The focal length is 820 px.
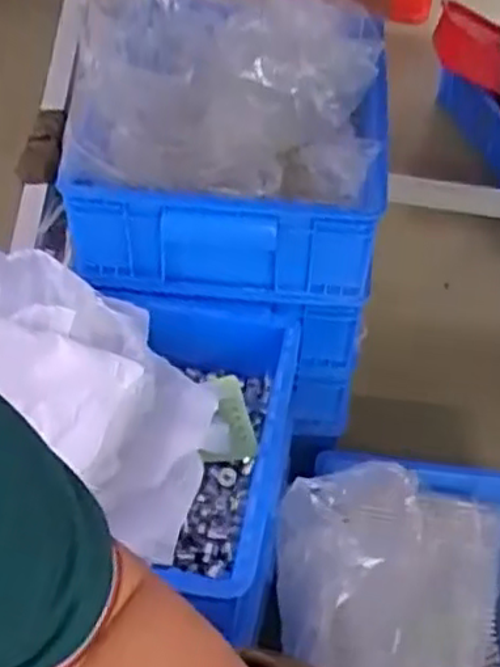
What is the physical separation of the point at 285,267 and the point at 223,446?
0.185 meters

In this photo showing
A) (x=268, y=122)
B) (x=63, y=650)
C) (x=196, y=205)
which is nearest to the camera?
(x=63, y=650)

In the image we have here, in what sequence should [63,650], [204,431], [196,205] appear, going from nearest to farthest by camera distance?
1. [63,650]
2. [204,431]
3. [196,205]

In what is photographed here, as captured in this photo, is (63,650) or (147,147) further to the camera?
(147,147)

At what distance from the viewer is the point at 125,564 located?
15.02 inches

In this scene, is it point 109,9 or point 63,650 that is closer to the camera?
point 63,650

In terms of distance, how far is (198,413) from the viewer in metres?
0.664

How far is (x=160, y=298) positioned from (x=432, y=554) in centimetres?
36.8

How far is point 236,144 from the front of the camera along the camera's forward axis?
83.7 centimetres

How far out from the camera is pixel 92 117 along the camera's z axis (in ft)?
2.551

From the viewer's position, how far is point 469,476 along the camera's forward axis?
89.6cm

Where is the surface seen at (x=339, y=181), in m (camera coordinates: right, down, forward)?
(0.086, -0.145, 0.804)

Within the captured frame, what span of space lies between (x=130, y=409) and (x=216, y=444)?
8.0 centimetres

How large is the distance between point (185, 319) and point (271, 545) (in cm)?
23.0

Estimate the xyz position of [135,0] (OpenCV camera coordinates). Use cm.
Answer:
(-12.2, -35.4, 91.7)

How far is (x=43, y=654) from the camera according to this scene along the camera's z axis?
0.315 m

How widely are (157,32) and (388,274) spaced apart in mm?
699

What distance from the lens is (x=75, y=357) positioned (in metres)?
0.684

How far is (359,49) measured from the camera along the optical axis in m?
0.889

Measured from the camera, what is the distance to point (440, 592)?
0.778 meters

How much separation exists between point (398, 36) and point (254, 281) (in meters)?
1.112

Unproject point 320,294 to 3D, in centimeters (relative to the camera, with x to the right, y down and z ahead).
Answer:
(6.8, -3.7, 79.9)
